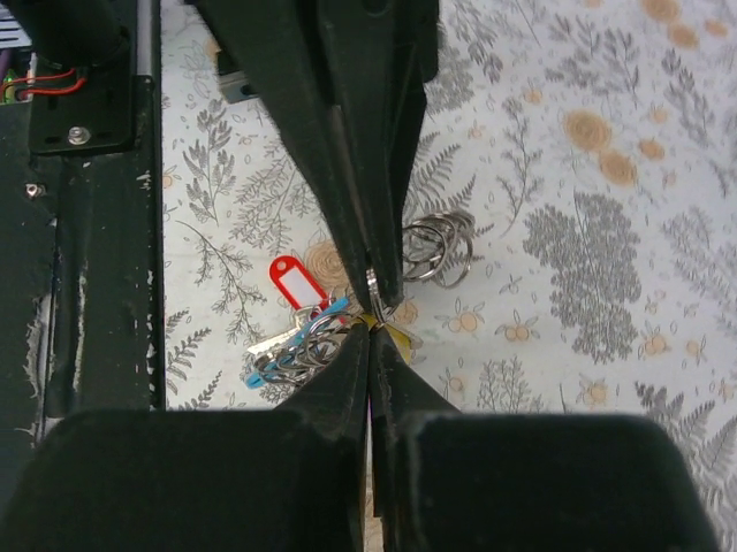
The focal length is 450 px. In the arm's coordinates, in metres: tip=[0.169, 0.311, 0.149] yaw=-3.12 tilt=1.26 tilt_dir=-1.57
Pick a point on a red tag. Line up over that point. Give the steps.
Red tag: at (295, 282)
Spot straight below the gripper: (361, 396)
Gap right in the image ≈ -0.044 m
Gap up in the image ≈ 0.074 m
Image right, in the arm's axes = (cos(yaw), sin(yaw)) = (cos(-3.12), sin(-3.12)) = (-1.000, -0.022)
Image up, in the arm's axes = (-sin(yaw), cos(yaw)) = (0.022, -1.000)
Move = gap right × image right + gap up × image up = -0.044 × (-1.000, -0.022) + 0.074 × (0.022, -1.000) = (0.046, -0.073) m
New position = tip + move = (0.169, 0.311) + (0.046, -0.073) = (0.215, 0.238) m
Length of the move = √(0.046² + (-0.073)²) = 0.086 m
Already lined up (within 0.02 m)? 0.086 ≥ 0.02, so no
